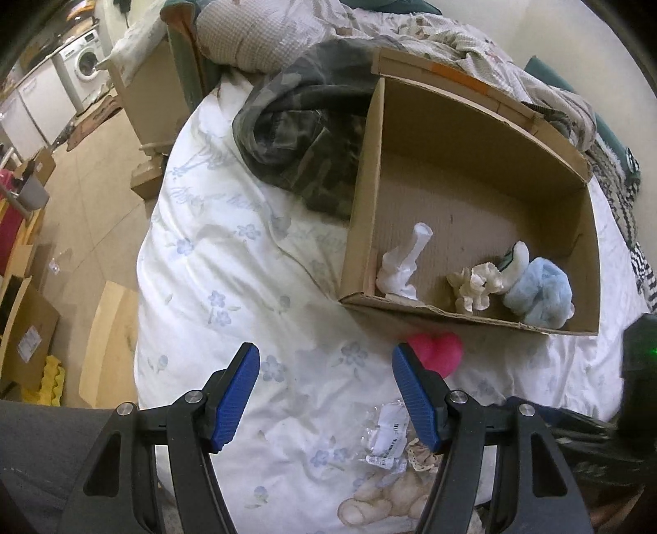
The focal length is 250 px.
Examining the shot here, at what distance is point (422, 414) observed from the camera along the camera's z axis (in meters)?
0.074

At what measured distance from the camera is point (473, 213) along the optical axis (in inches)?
9.90

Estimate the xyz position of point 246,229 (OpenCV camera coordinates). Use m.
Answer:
(-0.074, -0.047, 0.227)

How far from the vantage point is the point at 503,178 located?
23.5 centimetres

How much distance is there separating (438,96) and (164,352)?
0.322m

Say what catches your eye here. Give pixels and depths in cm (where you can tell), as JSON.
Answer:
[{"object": "bed", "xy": [230, 263], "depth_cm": 21.6}, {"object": "cream scrunchie", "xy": [474, 286], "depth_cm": 20.1}, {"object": "cardboard box", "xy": [361, 197]}, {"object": "crinkly plastic wrapper", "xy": [384, 438], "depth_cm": 16.7}, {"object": "white sock", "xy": [400, 265], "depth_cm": 20.7}]

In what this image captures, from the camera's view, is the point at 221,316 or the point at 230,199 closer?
the point at 221,316

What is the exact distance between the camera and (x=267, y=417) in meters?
0.178

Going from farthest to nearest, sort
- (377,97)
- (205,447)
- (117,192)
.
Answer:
1. (117,192)
2. (377,97)
3. (205,447)

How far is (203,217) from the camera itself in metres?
0.232

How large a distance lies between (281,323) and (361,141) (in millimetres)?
213

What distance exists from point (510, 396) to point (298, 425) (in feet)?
0.724

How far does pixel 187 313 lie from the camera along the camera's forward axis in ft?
0.644

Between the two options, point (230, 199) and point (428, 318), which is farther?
point (230, 199)

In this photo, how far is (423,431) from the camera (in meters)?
0.070

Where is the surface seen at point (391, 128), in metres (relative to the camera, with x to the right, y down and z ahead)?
(0.065, -0.151, 0.214)

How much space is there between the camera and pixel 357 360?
0.661 ft

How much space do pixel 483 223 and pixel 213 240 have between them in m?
0.295
